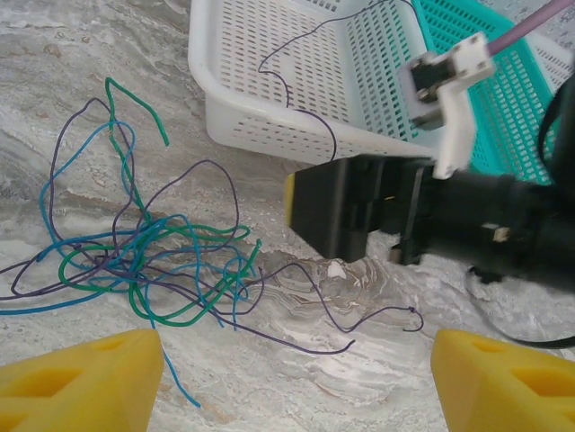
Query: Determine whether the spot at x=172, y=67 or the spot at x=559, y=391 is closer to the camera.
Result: For the spot at x=172, y=67 versus the spot at x=559, y=391, closer to the camera is the spot at x=559, y=391.
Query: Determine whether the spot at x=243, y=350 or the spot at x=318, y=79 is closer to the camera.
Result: For the spot at x=243, y=350 versus the spot at x=318, y=79, closer to the camera is the spot at x=243, y=350.
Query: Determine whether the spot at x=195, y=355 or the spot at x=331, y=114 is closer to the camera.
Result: For the spot at x=195, y=355 versus the spot at x=331, y=114, closer to the camera is the spot at x=195, y=355.
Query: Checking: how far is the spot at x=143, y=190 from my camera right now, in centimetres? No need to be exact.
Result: The photo places the spot at x=143, y=190 at a depth of 31 centimetres.
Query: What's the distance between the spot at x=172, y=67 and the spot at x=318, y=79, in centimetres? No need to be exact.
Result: The distance of the spot at x=172, y=67 from the spot at x=318, y=79 is about 19 centimetres.
